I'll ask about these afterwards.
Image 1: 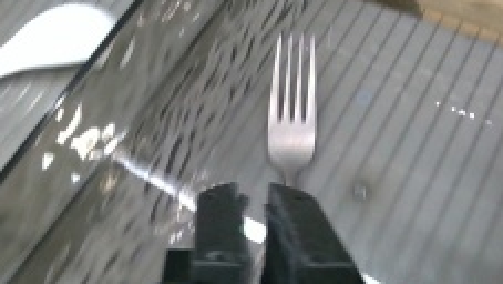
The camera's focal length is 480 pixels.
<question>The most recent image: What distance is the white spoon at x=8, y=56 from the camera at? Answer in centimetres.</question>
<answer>26.3 cm</answer>
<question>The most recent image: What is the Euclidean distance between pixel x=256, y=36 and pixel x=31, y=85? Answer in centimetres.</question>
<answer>12.8 cm</answer>
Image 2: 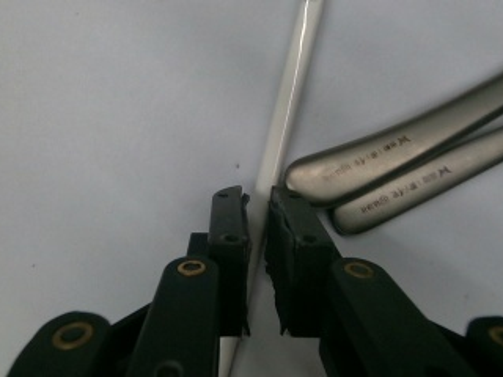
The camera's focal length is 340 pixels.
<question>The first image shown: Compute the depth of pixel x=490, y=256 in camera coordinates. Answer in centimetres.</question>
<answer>21.4 cm</answer>
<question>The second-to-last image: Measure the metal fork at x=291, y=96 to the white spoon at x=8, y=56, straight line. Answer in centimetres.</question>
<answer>15.9 cm</answer>
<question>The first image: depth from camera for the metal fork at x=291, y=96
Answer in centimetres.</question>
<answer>25.4 cm</answer>
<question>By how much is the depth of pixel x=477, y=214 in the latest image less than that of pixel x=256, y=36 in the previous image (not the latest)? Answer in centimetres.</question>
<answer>15.5 cm</answer>
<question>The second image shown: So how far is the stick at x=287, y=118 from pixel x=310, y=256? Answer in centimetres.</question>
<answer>5.8 cm</answer>
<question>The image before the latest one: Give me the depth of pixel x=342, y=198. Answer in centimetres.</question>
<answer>22.8 cm</answer>
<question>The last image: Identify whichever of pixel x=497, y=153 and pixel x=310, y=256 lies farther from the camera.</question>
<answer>pixel x=497, y=153</answer>
